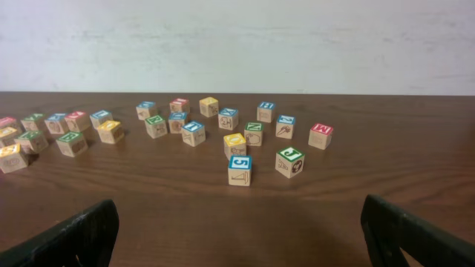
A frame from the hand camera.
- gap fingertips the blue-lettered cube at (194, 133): 324 mm.
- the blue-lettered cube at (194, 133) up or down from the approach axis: Down.
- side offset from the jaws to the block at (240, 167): Right by 5 mm.
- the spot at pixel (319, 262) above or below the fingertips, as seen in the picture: Below.
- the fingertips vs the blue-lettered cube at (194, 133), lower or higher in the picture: Lower.
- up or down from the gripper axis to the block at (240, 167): Down.
